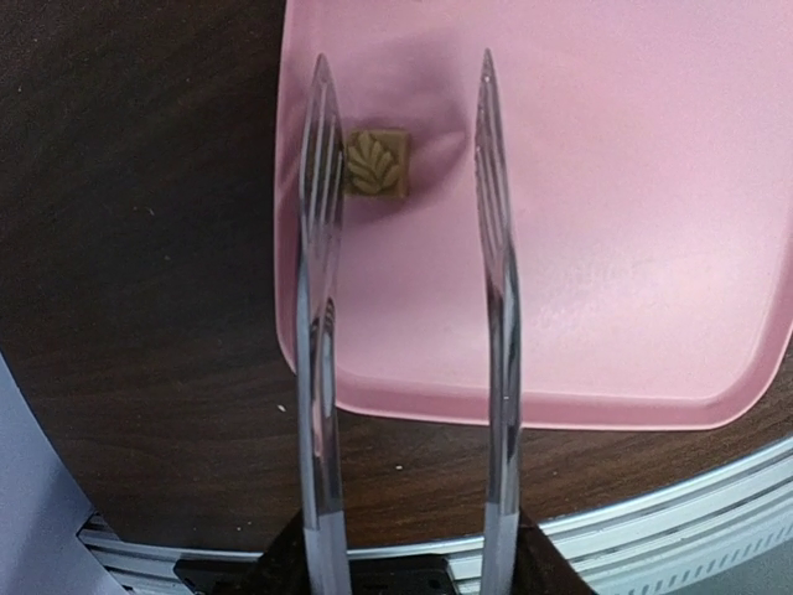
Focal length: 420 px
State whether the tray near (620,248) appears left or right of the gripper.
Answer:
right
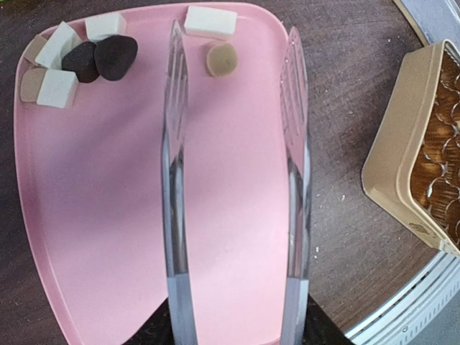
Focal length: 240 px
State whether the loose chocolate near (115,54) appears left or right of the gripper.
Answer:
left
